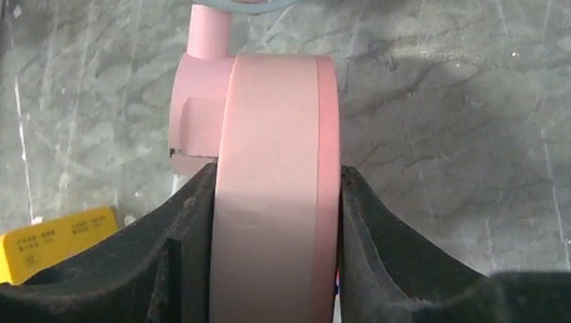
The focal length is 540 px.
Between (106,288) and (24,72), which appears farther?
(24,72)

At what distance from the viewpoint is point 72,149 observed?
0.30 meters

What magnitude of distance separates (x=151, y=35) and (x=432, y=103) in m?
0.14

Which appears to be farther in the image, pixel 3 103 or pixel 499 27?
pixel 3 103

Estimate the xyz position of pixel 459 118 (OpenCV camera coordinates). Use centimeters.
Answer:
(6.0, -1.5, 18.4)

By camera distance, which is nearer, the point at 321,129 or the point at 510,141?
the point at 321,129

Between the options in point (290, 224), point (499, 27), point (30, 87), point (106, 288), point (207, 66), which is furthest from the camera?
point (30, 87)

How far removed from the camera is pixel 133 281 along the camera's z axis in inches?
2.76

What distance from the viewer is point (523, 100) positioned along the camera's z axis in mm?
172

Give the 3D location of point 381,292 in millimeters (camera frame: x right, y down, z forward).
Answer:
(12, 16, 69)

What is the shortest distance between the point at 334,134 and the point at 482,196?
0.267 ft

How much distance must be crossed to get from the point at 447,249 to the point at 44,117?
0.23 metres

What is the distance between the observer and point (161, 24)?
252 mm

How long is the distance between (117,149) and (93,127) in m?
0.02

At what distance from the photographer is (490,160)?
7.12 inches

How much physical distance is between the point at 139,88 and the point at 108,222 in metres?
0.07

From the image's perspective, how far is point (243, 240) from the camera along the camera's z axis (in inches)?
4.78

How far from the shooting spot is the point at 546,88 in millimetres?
168

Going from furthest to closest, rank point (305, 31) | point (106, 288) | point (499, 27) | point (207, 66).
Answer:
point (305, 31) > point (499, 27) > point (207, 66) > point (106, 288)

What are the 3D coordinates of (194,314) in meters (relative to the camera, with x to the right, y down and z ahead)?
(-0.017, 0.029, 0.107)

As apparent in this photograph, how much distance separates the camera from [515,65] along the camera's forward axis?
172 mm

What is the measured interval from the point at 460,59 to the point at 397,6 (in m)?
0.03

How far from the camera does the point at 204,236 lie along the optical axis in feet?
0.37
